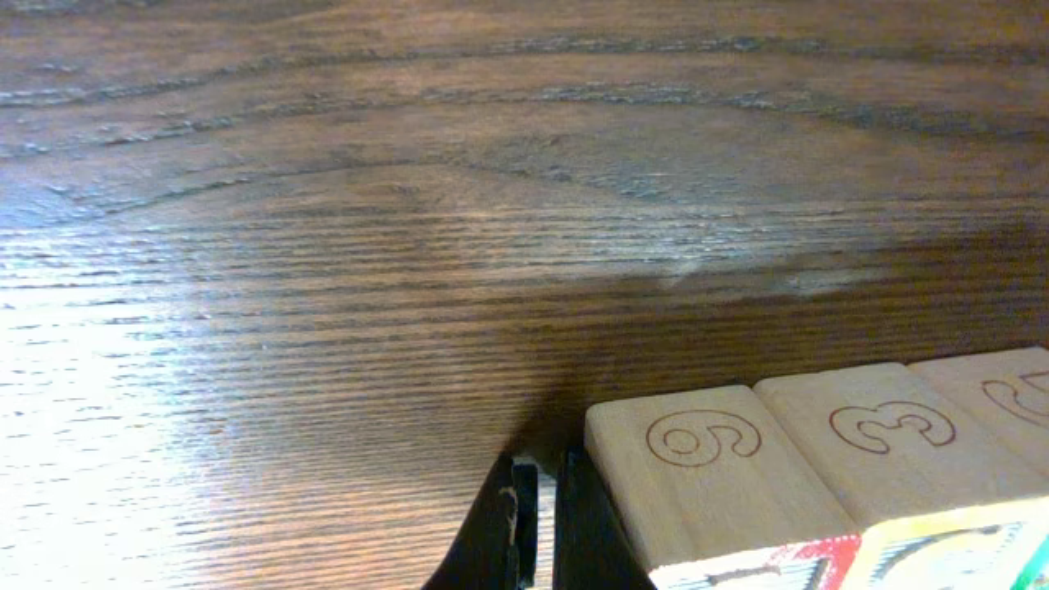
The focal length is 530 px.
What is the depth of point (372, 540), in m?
0.100
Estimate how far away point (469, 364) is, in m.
0.083
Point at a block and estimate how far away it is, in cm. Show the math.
Pixel: (738, 523)
Endpoints: (608, 488), (826, 488)
Apparent size = 826 - 608 = 218 px
Actual size ~ 3.1 cm
Distance = focal length * actual size / apparent size = 530 * 3.1 / 218 = 7.5 cm
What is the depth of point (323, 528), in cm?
9.6
